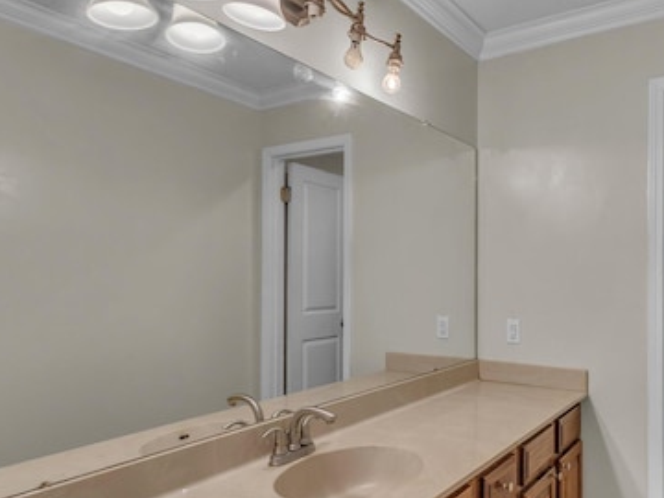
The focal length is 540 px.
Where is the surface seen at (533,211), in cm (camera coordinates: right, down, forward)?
(94, -18, 242)

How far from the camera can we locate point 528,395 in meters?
2.18

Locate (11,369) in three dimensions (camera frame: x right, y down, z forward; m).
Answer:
(-0.63, 0.25, 1.22)

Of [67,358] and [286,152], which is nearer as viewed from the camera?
[67,358]

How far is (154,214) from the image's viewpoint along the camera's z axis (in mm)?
1456

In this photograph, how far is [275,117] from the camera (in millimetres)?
1713

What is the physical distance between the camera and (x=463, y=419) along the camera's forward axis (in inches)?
72.9

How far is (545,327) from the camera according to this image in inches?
92.6

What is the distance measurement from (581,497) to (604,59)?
1.94 metres

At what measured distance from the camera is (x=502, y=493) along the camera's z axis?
1.54 meters

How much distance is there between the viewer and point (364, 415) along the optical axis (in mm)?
1890

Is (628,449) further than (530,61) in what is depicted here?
No

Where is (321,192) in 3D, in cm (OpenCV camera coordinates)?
(-2, -19, 190)

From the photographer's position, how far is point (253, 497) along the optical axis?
1296 millimetres

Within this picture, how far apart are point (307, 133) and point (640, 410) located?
173 cm

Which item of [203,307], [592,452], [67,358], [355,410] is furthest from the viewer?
[592,452]

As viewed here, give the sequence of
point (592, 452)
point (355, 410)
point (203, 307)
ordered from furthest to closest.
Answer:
point (592, 452) → point (355, 410) → point (203, 307)

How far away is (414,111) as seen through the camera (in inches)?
89.1

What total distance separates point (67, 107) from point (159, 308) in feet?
1.63

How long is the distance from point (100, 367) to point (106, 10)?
2.62ft

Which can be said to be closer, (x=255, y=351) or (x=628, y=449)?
(x=255, y=351)

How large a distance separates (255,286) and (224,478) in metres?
0.53

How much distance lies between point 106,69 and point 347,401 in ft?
3.83
